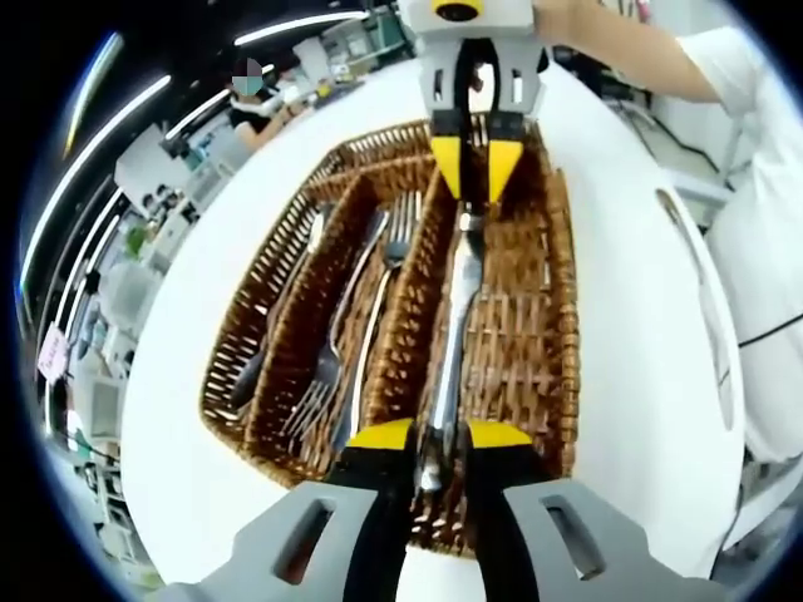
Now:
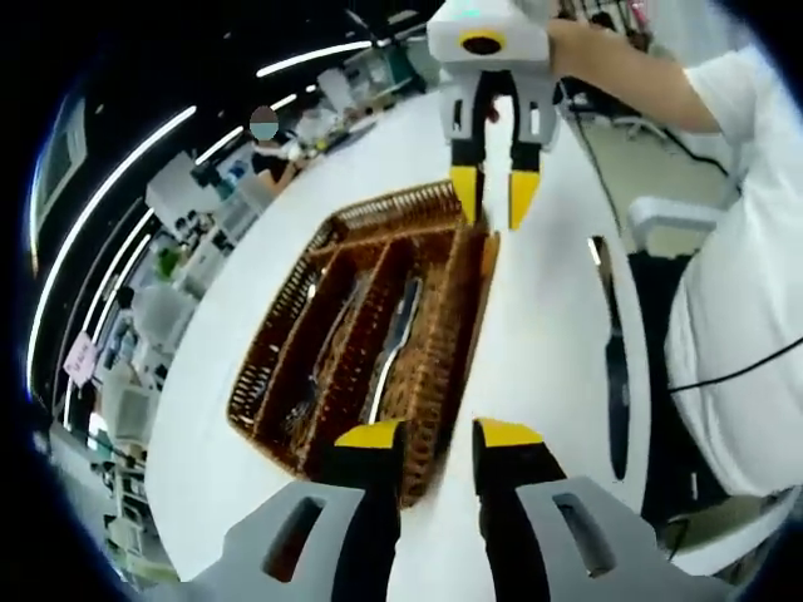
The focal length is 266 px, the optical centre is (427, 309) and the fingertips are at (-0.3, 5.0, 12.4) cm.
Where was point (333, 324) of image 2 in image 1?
[354, 268]
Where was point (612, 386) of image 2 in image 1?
[712, 332]
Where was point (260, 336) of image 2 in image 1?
[243, 293]
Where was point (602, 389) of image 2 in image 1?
[702, 338]
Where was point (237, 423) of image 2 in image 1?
[215, 421]
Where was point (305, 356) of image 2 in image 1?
[315, 315]
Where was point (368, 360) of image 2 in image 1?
[427, 314]
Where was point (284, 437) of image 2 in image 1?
[289, 442]
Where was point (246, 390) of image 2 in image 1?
[225, 372]
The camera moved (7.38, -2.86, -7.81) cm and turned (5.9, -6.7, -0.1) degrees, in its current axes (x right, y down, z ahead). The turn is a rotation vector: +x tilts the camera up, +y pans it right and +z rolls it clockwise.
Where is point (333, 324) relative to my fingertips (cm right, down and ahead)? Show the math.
Same point in image 1: (354, 268)
Lens distortion: small
Without the rotation = (354, 268) rotated by (-5.9, 6.7, 0.1) degrees = (387, 296)
Shift in x = 387 - 333 = 54 px
Pixels from centre = 387 - 427 = -40 px
Depth = (focal length × move right - pixels from centre × move ahead) / shift = (266 × 7.38 - (-40) × (-7.81)) / 54 = (1963.08 - 312.4) / 54 = 1650.68 / 54 = 30.6 cm
Right of the camera ≈ -11.4 cm
Down from the camera ≈ 1.8 cm
Offset = (right, down, depth) - fingertips = (-11.4, 1.8, 30.6) - (-0.3, 5.0, 12.4) = (-11.1, -3.2, 18.2) cm
Would the fingertips close on that exact spot? no
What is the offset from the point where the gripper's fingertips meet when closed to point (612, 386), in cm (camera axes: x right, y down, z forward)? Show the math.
Same point in image 1: (712, 332)
Lens distortion: too large to triangulate
Estimated depth ≈ 15.4 cm
Right of the camera ≈ 13.5 cm
Down from the camera ≈ 5.7 cm
Offset = (right, down, depth) - fingertips = (13.5, 5.7, 15.4) - (-0.3, 5.0, 12.4) = (13.8, 0.7, 3.0) cm
Would the fingertips close on that exact spot? no
